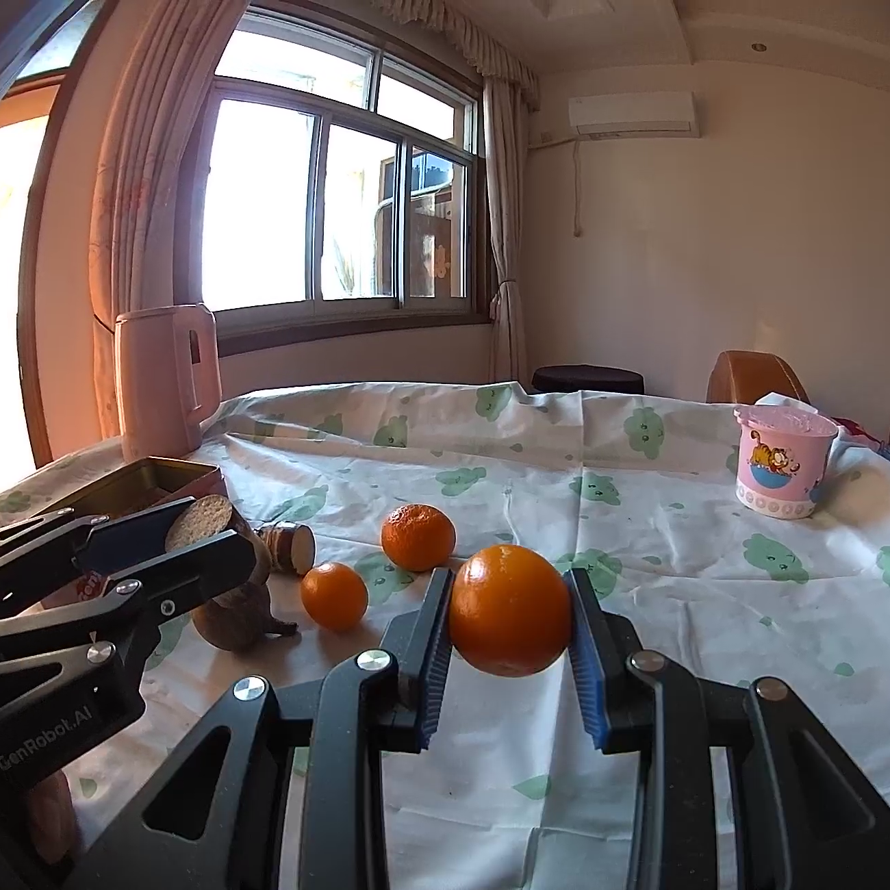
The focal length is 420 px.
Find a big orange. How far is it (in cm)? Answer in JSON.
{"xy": [510, 609], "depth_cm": 9.6}
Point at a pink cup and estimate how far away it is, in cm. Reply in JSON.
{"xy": [784, 469], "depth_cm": 29.9}
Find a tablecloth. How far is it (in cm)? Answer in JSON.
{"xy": [671, 548], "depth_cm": 27.7}
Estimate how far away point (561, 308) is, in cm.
248.1
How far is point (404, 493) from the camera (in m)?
0.362
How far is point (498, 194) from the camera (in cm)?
202.0
